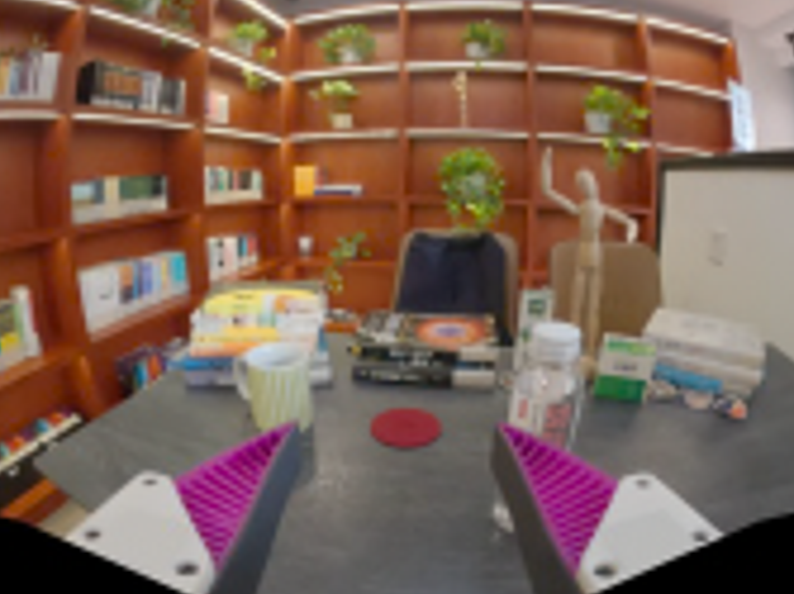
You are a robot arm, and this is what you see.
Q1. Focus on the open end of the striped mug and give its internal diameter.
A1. about 7.5 cm

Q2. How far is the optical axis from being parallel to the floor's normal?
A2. about 75 degrees

